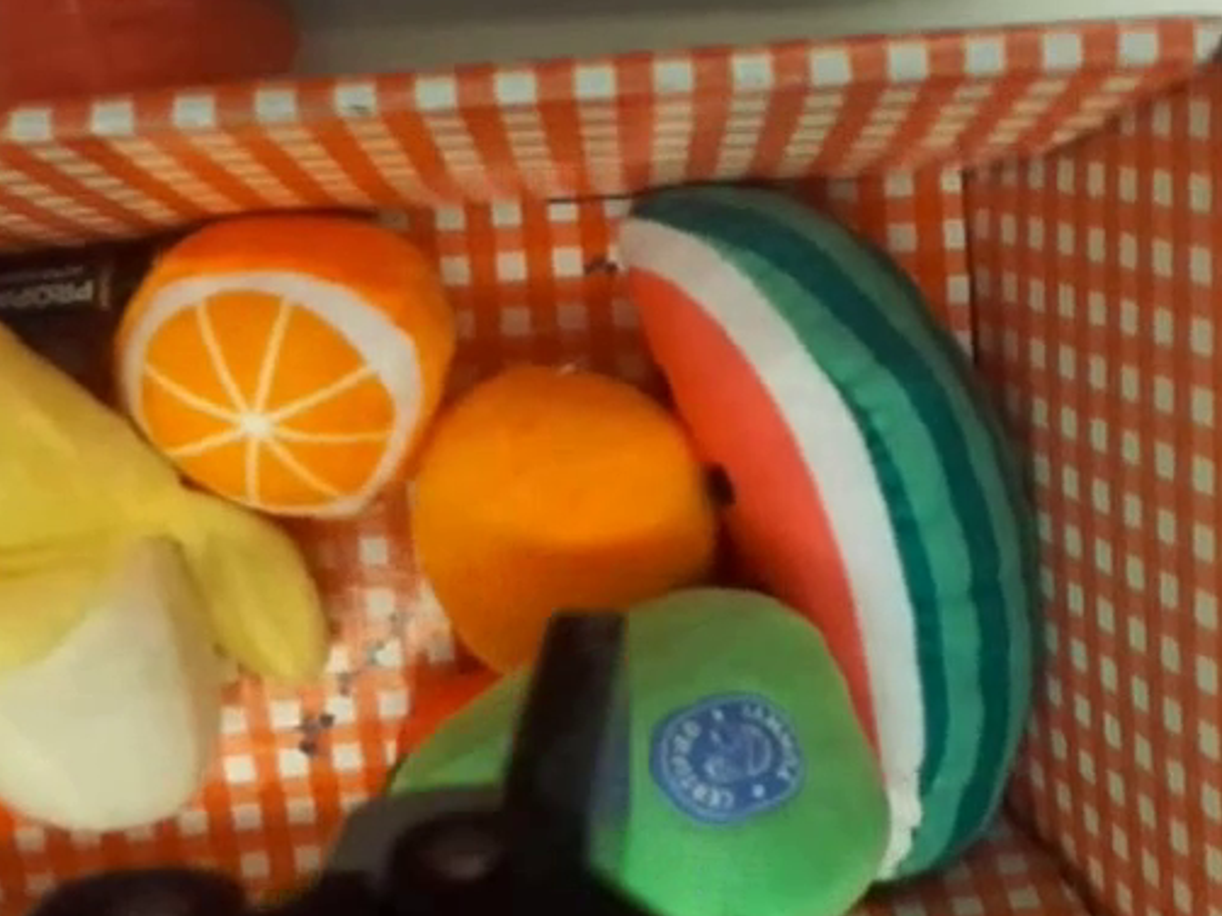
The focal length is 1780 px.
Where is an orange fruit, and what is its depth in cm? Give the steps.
Position in the image: (559, 504)
Edge pixels: (419, 563), (689, 435)
Span in pixels = √((689 − 419)² + (563 − 435)²) = 299 px
Real span ≈ 5.1 cm
Distance = focal length × real span ÷ span in pixels = 1780 × 5.1 ÷ 299 = 30.4 cm
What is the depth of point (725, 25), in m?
0.33
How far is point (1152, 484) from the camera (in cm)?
26.9
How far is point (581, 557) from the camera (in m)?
0.29
